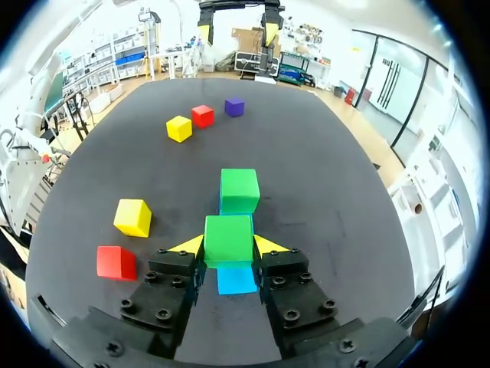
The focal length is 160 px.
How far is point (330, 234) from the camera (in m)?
0.165
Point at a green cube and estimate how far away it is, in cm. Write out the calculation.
Position in the image: (228, 237)
Endpoints: (204, 241), (253, 241)
Size in the image = 253 - 204 = 49 px
True size ≈ 2.8 cm
Depth = focal length · true size / size in the image = 160 · 2.8 / 49 = 9.1 cm
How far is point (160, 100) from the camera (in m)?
0.357
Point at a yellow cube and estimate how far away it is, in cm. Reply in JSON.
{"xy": [133, 214], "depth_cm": 13.1}
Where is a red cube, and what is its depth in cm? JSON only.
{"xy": [116, 262], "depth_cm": 9.8}
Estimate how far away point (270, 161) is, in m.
0.236
